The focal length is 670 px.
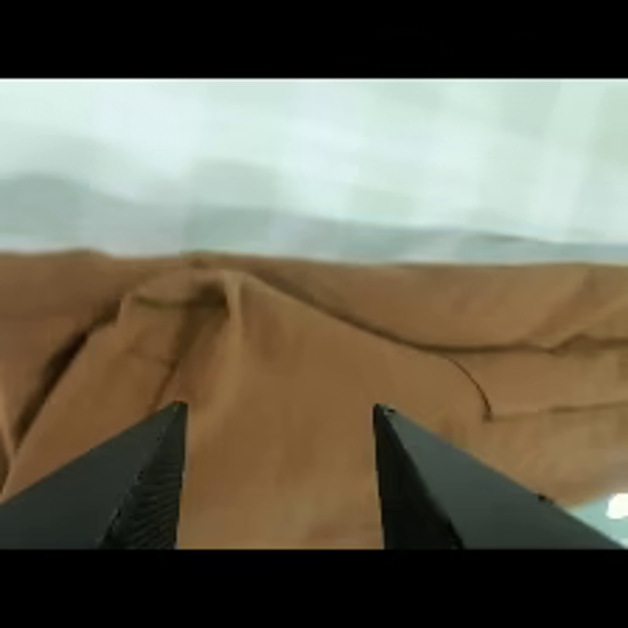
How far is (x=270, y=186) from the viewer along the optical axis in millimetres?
282

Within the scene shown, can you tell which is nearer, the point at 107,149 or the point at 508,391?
the point at 107,149

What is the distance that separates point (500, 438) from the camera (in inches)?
15.22

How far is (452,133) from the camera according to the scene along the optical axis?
0.320 metres

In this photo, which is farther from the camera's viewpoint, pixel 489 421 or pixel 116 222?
pixel 489 421

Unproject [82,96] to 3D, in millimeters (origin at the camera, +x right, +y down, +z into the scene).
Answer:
(-72, -79, 233)

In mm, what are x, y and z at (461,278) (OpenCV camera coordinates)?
(85, -23, 341)

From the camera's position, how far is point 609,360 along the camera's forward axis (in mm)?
418

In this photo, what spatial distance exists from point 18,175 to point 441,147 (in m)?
0.190

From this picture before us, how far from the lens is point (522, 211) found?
0.363 metres

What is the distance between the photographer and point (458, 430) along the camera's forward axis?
1.197 ft

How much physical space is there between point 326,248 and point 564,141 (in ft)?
0.508

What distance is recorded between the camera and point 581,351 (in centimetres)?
40.7

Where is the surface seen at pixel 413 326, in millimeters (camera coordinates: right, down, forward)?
(59, 1, 330)

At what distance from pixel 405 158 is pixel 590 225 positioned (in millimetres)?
149

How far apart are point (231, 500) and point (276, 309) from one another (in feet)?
0.299

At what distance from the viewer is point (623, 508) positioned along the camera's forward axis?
511 mm

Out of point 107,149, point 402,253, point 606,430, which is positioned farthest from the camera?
point 606,430

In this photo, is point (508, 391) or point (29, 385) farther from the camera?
point (508, 391)

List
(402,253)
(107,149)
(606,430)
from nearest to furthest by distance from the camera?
(107,149) < (402,253) < (606,430)

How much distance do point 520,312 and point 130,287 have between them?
8.46 inches

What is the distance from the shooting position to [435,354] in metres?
0.348

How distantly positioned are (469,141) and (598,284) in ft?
0.447
